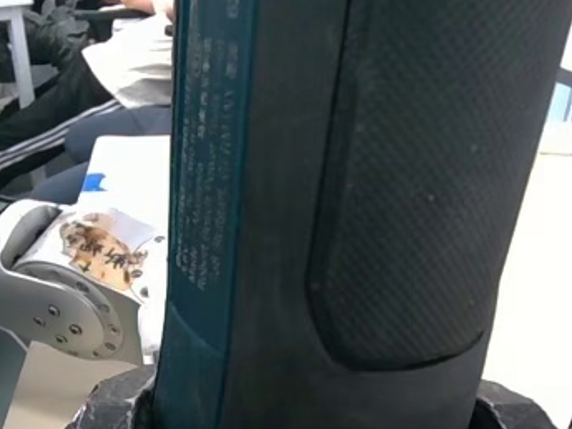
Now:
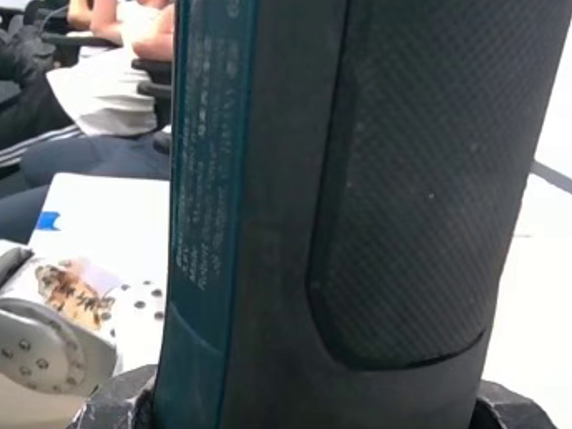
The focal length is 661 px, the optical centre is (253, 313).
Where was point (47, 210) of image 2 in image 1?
[91, 172]
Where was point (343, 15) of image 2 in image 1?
on the gripper
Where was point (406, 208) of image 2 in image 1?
on the gripper
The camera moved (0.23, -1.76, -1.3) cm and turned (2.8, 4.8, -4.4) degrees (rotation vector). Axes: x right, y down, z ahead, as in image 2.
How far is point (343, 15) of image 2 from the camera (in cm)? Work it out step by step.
Match in image 1: it moves with the camera, so can't triangulate
Depth by eye ≈ 5.3 cm
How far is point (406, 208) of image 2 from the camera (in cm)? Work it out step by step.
Match in image 1: it moves with the camera, so can't triangulate
Depth by eye ≈ 5.8 cm
